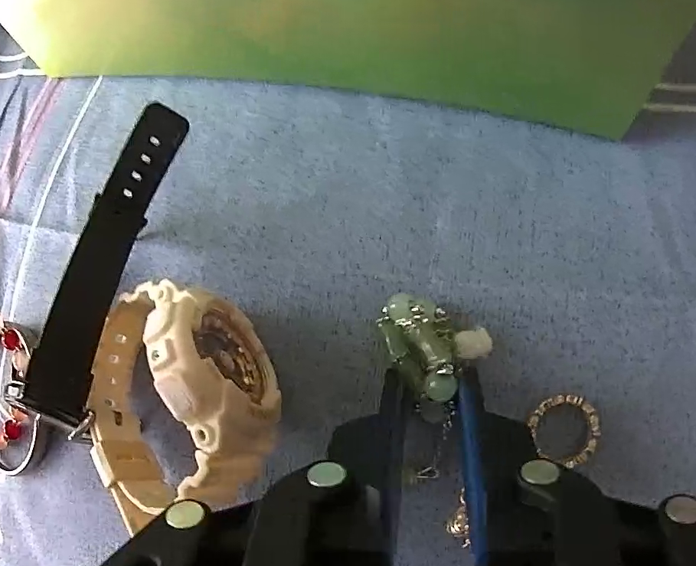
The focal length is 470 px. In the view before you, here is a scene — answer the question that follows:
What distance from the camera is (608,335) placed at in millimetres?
127

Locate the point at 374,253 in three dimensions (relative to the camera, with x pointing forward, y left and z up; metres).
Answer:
(0.146, -0.008, 0.009)

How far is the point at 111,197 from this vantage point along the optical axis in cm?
13.9

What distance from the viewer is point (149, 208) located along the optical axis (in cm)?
16.5

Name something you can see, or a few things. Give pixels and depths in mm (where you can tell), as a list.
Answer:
- black watch strap (104, 256): 133 mm
- cream watch (196, 379): 102 mm
- green jade bracelet (422, 345)
- small gold ring (567, 429)

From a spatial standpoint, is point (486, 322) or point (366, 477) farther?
point (486, 322)

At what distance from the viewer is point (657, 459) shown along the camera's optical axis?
0.371 ft

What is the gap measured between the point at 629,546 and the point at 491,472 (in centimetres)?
3.0

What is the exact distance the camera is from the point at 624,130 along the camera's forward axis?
0.441 feet

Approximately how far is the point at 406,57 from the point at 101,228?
0.362ft

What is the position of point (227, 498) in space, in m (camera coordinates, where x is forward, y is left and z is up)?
(0.108, 0.032, -0.054)

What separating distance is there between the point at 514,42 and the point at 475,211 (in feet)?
0.180

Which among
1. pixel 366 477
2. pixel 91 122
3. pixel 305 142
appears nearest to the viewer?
pixel 366 477

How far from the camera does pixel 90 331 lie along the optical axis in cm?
12.6

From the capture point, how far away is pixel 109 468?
11.6 centimetres

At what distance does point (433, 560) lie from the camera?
118 mm

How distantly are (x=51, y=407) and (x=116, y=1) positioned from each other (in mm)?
136
